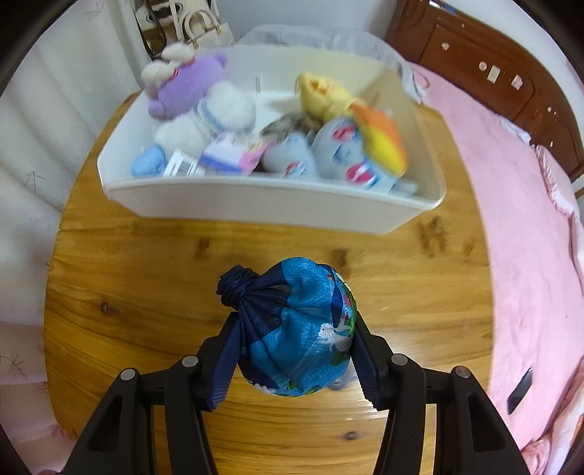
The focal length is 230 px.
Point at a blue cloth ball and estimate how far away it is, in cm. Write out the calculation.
Location: (296, 310)
Edge pixels: (241, 339), (356, 304)
Size in pixels = √((356 - 241)² + (339 - 304)²) = 120 px
Actual size ≈ 6.0 cm
Depth = focal length · actual size / size in pixels = 230 · 6.0 / 120 = 11.5 cm
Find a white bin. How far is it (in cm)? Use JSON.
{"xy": [256, 198], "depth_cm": 15.8}
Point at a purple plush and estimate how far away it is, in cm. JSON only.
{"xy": [181, 93], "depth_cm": 19.2}
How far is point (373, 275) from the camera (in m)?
0.21
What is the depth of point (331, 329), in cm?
9.7
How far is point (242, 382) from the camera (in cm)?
17.1
